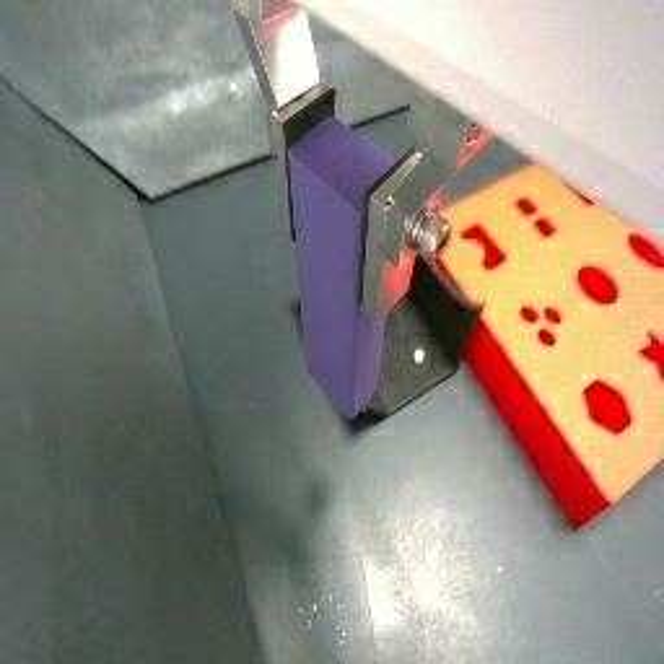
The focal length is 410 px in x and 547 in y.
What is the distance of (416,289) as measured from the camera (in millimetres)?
384

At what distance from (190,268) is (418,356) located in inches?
9.53

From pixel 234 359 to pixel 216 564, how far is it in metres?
0.142

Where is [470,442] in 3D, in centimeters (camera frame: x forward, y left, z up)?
(34.3, -12.4, -7.0)

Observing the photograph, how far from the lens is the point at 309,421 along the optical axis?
13.74 inches

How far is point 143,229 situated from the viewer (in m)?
0.433

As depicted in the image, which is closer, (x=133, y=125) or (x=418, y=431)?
(x=418, y=431)

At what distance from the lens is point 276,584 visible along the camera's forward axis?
29.2cm

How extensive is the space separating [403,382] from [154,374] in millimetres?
211

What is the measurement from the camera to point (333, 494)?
1.057 ft

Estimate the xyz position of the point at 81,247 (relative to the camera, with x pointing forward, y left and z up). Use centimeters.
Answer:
(35.2, 21.3, 5.5)

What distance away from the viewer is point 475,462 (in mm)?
335

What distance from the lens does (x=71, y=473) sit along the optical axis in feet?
0.787

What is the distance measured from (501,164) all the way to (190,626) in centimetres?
50.0

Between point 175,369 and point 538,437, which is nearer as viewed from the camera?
point 538,437

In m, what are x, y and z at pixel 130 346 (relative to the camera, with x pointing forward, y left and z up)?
(0.330, 0.159, -0.009)

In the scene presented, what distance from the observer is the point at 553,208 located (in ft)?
1.315

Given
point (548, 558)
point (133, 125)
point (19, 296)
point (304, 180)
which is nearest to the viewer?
point (304, 180)

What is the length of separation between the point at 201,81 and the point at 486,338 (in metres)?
0.378

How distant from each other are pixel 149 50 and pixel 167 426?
32.7 centimetres

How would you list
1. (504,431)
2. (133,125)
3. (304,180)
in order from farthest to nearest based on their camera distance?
(133,125)
(504,431)
(304,180)

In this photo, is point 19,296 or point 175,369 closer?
point 19,296

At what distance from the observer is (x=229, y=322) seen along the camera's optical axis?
39.3 cm
